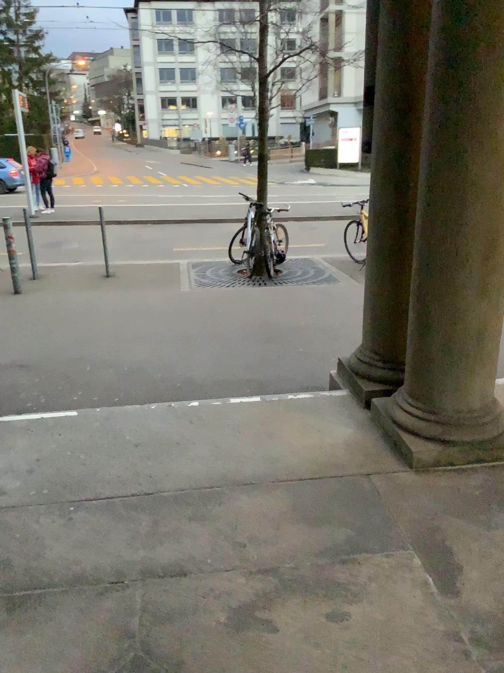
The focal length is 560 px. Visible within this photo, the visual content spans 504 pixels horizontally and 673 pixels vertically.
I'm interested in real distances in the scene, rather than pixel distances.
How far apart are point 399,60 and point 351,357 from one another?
163cm

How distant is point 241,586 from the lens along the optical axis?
1900 millimetres

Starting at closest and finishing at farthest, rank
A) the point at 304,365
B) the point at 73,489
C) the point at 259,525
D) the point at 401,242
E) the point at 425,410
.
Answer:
1. the point at 259,525
2. the point at 73,489
3. the point at 425,410
4. the point at 401,242
5. the point at 304,365

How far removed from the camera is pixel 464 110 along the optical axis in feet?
7.37

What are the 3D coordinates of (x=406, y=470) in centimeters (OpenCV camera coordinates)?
(72, 65, 257)

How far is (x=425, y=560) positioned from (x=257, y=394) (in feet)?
6.84

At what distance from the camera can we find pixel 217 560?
79.7 inches

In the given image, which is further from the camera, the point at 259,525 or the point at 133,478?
the point at 133,478

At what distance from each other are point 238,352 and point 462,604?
3.03m

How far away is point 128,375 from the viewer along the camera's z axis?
422 cm

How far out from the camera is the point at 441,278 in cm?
248

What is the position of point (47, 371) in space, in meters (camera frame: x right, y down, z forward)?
(-1.57, 0.32, 4.30)

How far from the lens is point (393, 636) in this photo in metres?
1.70

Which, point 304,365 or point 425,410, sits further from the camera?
point 304,365

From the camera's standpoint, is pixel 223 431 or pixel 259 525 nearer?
pixel 259 525

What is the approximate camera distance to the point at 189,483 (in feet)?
8.22

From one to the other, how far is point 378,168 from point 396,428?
1381mm

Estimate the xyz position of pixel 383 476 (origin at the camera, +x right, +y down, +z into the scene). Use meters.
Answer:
(0.60, 0.67, 2.54)

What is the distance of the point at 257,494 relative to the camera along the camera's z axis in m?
2.42

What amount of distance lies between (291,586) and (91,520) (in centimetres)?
86

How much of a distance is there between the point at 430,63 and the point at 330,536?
1.94m

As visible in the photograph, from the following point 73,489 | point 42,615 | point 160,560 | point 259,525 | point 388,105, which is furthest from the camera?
point 388,105

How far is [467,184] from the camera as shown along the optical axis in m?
2.30
